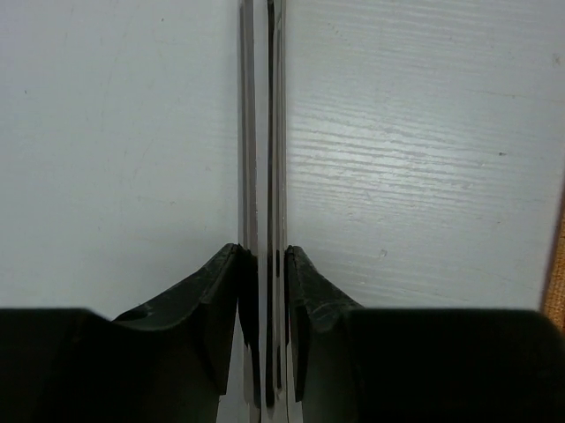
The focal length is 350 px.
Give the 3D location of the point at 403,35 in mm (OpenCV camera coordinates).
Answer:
(63, -89, 170)

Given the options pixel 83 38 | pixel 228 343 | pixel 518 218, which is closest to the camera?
pixel 228 343

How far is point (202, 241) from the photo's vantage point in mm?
178

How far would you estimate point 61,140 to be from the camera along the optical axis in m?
0.185

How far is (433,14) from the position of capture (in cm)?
16.9

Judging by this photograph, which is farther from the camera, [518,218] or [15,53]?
[15,53]

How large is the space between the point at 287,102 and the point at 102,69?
10.1 cm

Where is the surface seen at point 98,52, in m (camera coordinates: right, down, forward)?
(-0.095, -0.087, 0.184)

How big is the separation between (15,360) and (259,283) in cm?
14.5

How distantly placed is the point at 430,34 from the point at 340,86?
0.050 m

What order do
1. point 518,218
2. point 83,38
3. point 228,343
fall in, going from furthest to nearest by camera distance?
point 83,38, point 518,218, point 228,343

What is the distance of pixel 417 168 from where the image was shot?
0.169 m

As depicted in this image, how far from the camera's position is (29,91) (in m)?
0.187

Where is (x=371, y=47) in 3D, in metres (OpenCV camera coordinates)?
(0.047, -0.084, 0.171)

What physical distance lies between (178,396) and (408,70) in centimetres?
17.0

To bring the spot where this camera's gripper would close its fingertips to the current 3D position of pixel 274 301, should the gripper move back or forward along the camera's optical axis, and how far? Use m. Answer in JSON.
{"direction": "forward", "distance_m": 0.024}

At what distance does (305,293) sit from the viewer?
0.092m

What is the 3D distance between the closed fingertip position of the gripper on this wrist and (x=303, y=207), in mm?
37

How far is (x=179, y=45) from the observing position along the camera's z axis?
180 mm

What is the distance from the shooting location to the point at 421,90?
0.169 metres

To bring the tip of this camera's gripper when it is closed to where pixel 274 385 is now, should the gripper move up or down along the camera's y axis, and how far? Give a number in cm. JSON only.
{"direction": "down", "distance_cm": 6.9}

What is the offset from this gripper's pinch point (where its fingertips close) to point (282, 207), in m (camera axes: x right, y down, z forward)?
(0.009, -0.020, 0.025)

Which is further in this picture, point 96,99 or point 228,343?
point 96,99

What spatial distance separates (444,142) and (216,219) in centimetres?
11.9

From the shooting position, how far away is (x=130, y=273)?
181 mm

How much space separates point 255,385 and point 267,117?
0.446 feet
